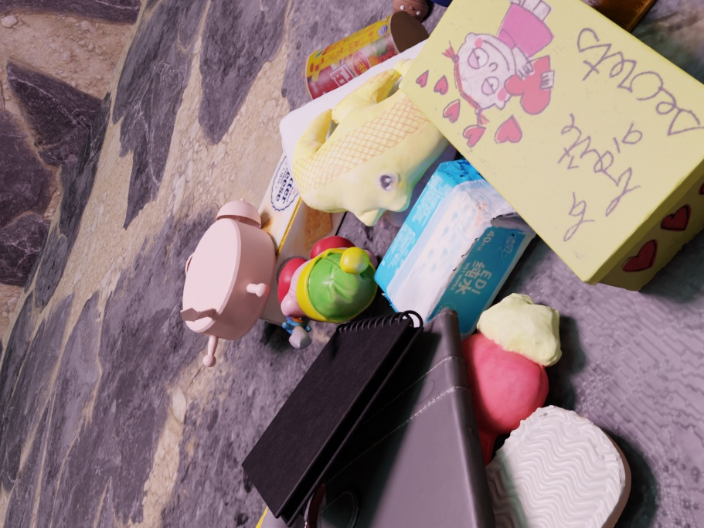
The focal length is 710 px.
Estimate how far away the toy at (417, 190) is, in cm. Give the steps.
Opposite edges: (457, 150), (385, 227)
Physical size ≈ 9.4 cm
Size in the image = sqrt((457 - 385)^2 + (227 - 150)^2) = 105 px
Depth = focal length * physical size / size in the image = 710 * 9.4 / 105 = 63.6 cm
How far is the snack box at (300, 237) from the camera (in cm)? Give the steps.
Opposite edges: (283, 154), (275, 324)
Physical size ≈ 19.7 cm
Size in the image = sqrt((283 - 275)^2 + (324 - 154)^2) = 170 px
Depth = focal length * physical size / size in the image = 710 * 19.7 / 170 = 82.3 cm
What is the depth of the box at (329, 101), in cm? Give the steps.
Opposite edges: (289, 166), (425, 41)
Physical size ≈ 17.8 cm
Size in the image = sqrt((425 - 289)^2 + (166 - 41)^2) = 185 px
Depth = focal length * physical size / size in the image = 710 * 17.8 / 185 = 68.3 cm
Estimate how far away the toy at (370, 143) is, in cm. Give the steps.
Opposite edges: (300, 196), (433, 124)
Physical size ≈ 13.2 cm
Size in the image = sqrt((433 - 300)^2 + (196 - 124)^2) = 151 px
Depth = focal length * physical size / size in the image = 710 * 13.2 / 151 = 62.1 cm
